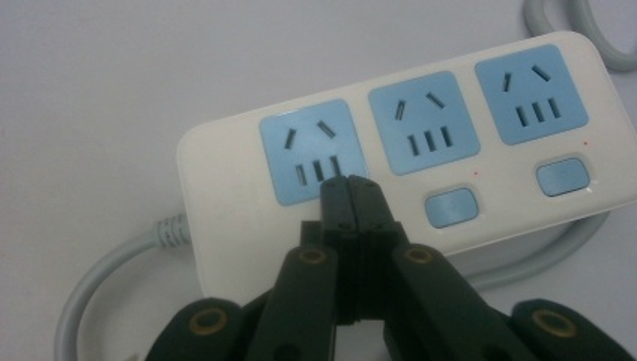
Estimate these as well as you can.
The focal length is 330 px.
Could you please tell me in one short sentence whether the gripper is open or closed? The gripper is closed, with its fingertips together.
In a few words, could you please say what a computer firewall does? Filters network traffic
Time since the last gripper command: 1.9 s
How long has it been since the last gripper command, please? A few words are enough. 1.9 seconds
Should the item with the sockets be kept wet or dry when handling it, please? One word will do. Dry
depth from camera for pixel 469,321
(in meters) Round it. Reply in plain English. The depth of pixel 469,321 is 0.05 m.
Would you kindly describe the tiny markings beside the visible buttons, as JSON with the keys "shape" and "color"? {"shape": "dot", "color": "red"}
